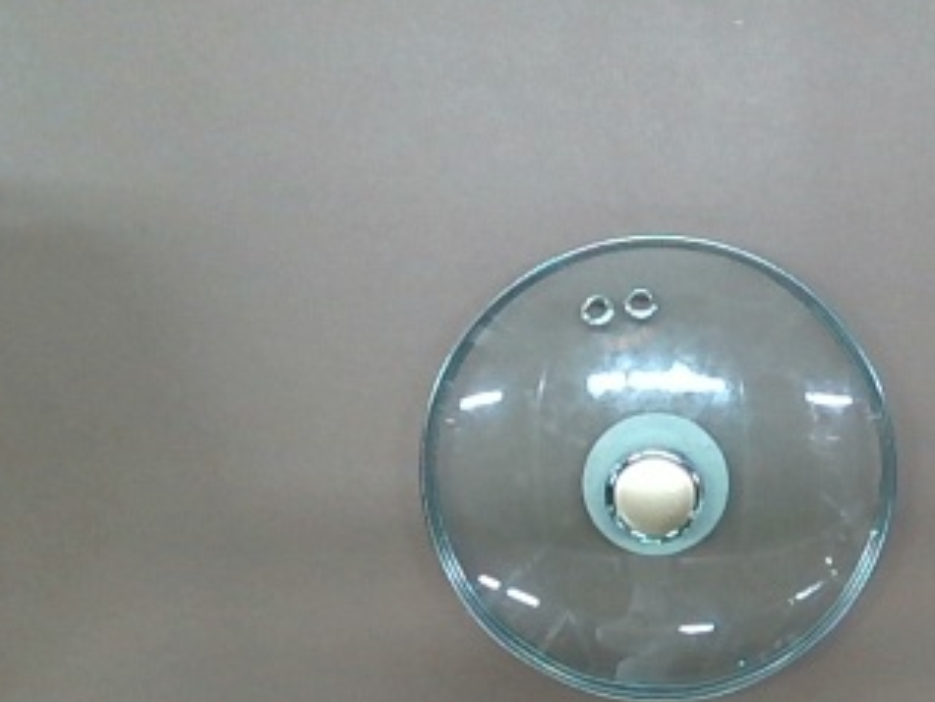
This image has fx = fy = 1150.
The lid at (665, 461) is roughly 236 mm across.
